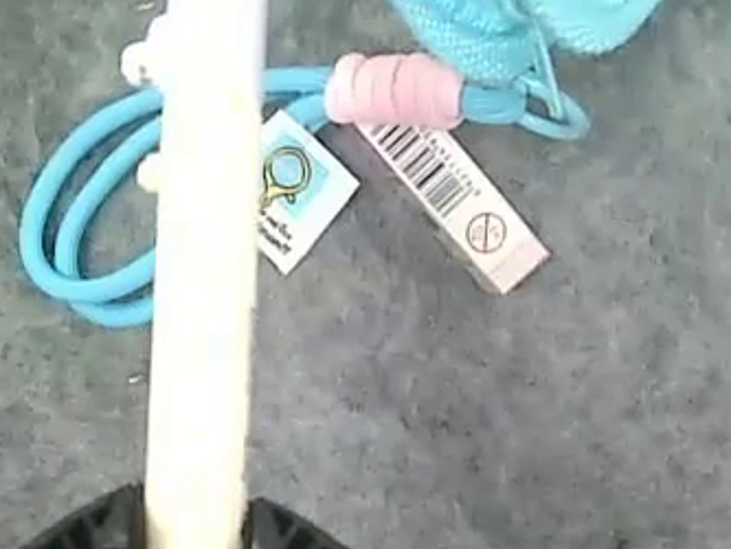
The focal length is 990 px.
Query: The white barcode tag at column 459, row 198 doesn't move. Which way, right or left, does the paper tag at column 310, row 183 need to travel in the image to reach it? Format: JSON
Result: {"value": "right"}
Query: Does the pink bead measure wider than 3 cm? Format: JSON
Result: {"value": false}
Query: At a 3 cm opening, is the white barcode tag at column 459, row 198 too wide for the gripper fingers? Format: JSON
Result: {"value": false}
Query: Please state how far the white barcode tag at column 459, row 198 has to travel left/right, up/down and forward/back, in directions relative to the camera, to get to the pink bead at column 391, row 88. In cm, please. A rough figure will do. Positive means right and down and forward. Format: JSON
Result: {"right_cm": -2, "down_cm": -2, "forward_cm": -1}
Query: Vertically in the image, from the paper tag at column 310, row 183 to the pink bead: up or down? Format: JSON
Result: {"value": "up"}
